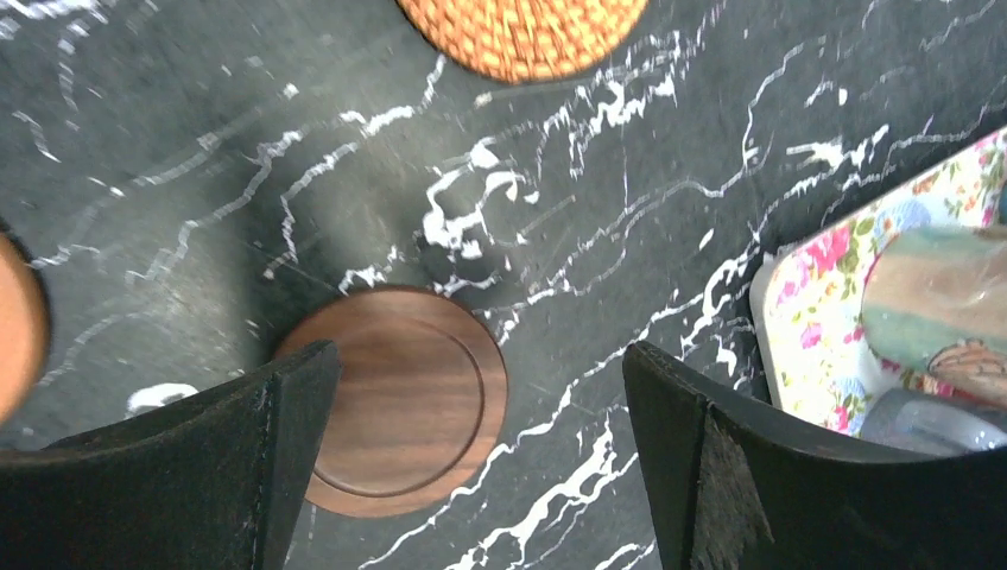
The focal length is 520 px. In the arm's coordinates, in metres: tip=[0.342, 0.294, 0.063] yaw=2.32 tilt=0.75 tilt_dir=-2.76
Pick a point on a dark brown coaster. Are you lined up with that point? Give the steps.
Dark brown coaster: at (411, 398)
Going straight down, the gripper lands at: (445, 319)
Error right in the image ~ -0.013 m
Error up in the image ~ -0.029 m
Image right, in the arm's axes = (cos(yaw), sin(yaw)) = (cos(2.32), sin(2.32)) = (-0.681, 0.732)
Image up, in the arm's axes = (-sin(yaw), cos(yaw)) = (-0.732, -0.681)
Move = error right * image right + error up * image up = -0.013 * (-0.681, 0.732) + (-0.029) * (-0.732, -0.681) = (0.030, 0.010) m
Target = tip + move = (0.342, 0.294) + (0.030, 0.010) = (0.372, 0.304) m
Length of the move = sqrt(0.030**2 + 0.010**2) = 0.032 m
Lined up (within 0.02 m)? 0.032 >= 0.02, so no
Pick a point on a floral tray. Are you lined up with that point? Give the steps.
Floral tray: at (821, 321)
Going straight down, the gripper lands at: (445, 319)
Error right in the image ~ 0.194 m
Error up in the image ~ -0.017 m
Image right, in the arm's axes = (cos(yaw), sin(yaw)) = (cos(2.32), sin(2.32)) = (-0.681, 0.732)
Image up, in the arm's axes = (-sin(yaw), cos(yaw)) = (-0.732, -0.681)
Move = error right * image right + error up * image up = 0.194 * (-0.681, 0.732) + (-0.017) * (-0.732, -0.681) = (-0.120, 0.154) m
Target = tip + move = (0.342, 0.294) + (-0.120, 0.154) = (0.222, 0.448) m
Length of the move = sqrt((-0.120)**2 + 0.154**2) = 0.195 m
Lined up (within 0.02 m)? 0.195 >= 0.02, so no
